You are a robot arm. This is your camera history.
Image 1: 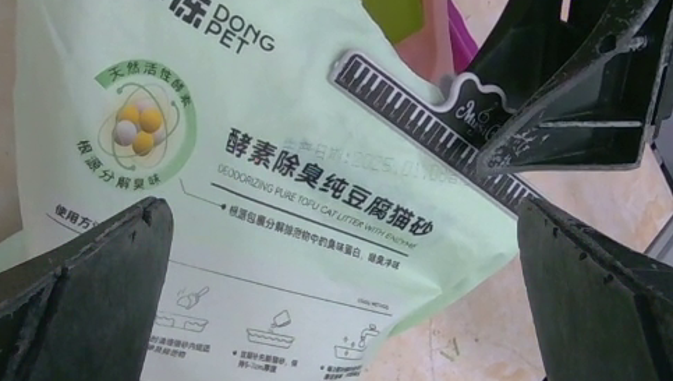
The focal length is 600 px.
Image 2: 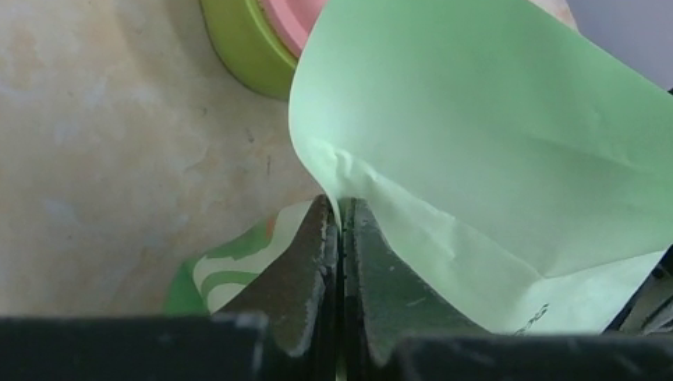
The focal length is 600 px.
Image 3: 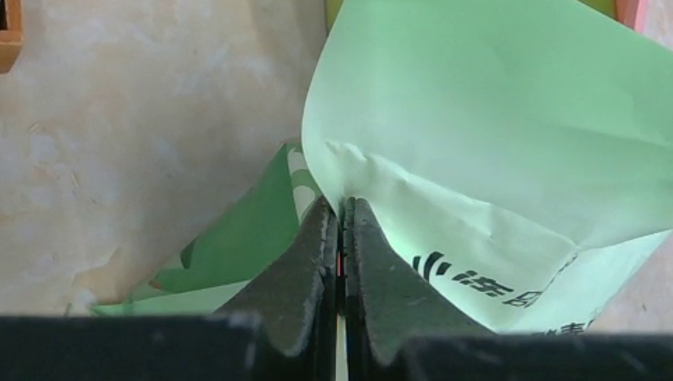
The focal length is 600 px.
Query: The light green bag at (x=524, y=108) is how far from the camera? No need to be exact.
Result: It's 0.12 m away.
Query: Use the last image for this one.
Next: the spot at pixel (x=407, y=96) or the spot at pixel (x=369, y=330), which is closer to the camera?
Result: The spot at pixel (x=369, y=330), by the look of it.
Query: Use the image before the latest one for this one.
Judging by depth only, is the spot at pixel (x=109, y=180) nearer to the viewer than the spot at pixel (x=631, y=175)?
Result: no
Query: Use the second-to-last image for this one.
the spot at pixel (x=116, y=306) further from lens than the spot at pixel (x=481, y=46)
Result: yes
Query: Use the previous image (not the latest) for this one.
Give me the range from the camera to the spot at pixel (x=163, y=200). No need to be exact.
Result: Close to 0.36 m.
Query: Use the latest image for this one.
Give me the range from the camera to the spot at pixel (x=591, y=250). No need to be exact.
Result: About 0.15 m from the camera.
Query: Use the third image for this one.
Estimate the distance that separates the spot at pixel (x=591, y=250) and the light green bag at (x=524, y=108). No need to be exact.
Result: Roughly 0.05 m.
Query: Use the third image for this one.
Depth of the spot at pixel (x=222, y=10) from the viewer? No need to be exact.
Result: Approximately 0.39 m.
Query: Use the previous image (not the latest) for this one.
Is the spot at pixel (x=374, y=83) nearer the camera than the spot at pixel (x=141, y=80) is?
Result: yes
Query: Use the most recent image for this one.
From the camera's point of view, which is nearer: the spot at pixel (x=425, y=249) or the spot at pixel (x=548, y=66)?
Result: The spot at pixel (x=548, y=66) is closer to the camera.
